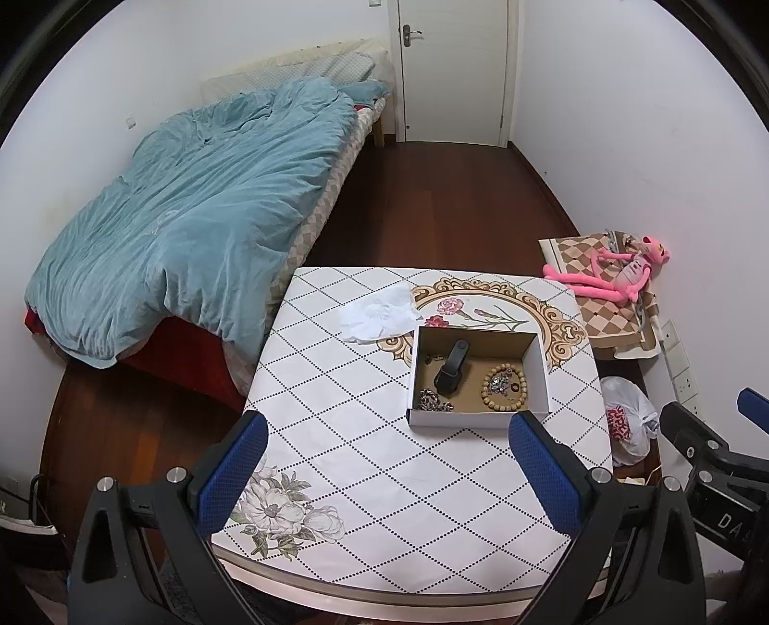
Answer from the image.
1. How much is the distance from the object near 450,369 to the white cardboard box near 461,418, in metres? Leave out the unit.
0.068
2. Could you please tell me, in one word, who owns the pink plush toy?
Unknown
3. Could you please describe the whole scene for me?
This is a bedroom with white walls, a dark wooden floor and a closed white door at the far end. A bed with a rumpled blue cover is on the left, and a pink plush toy lies on the right. In the foreground, black and blue gripper fingers reach over a table with a patterned cover, where an open box holds beads and other small items.
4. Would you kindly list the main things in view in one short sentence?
I can see a bed, a table with a patterned cover, an open box holding beads and other small items, a crumpled white tissue, a pink plush toy, a plastic bag, a door and parts of a gripper.
